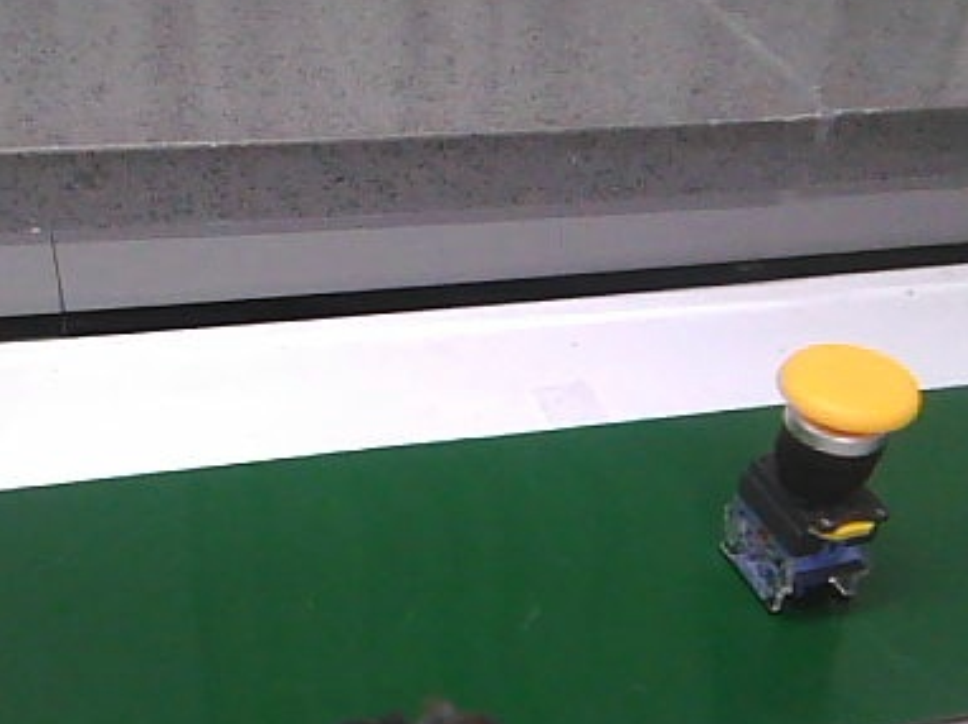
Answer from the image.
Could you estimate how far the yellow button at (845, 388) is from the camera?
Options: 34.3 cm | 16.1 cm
34.3 cm
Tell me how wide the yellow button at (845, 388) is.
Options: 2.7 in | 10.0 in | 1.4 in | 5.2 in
1.4 in
